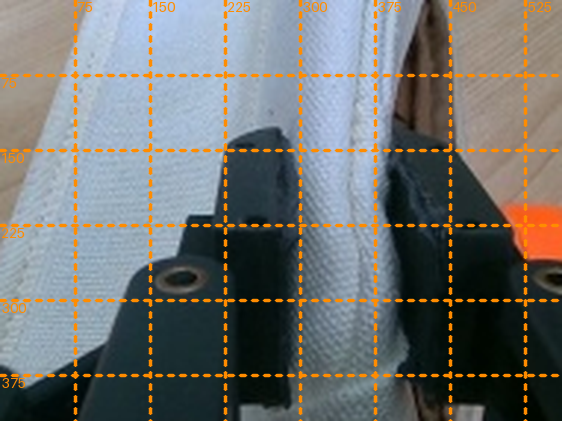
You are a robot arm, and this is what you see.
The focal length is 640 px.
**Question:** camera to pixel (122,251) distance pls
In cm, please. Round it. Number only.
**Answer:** 17

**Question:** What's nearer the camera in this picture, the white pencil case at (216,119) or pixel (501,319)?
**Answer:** pixel (501,319)

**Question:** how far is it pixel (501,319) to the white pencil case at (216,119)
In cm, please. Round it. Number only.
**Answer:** 13

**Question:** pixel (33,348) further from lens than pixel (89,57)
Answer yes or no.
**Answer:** no

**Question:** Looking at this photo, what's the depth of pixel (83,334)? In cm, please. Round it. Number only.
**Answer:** 16

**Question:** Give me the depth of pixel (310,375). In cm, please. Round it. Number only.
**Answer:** 9

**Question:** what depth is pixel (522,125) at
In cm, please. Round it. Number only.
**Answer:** 22

